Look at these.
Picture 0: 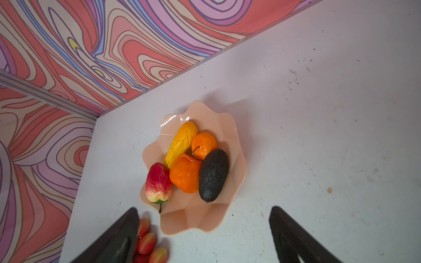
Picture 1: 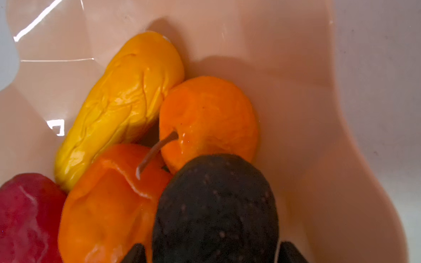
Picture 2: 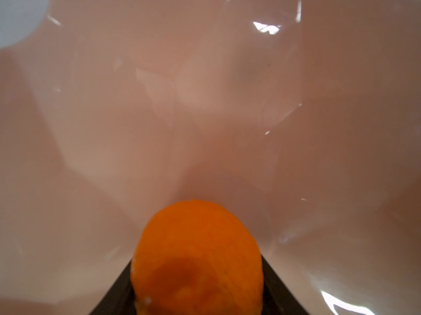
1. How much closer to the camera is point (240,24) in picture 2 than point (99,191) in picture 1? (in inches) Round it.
2 inches
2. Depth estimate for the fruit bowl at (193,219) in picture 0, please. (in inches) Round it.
11 inches
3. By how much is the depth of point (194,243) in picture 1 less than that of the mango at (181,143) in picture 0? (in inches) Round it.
10 inches
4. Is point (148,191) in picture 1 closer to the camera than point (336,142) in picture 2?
no
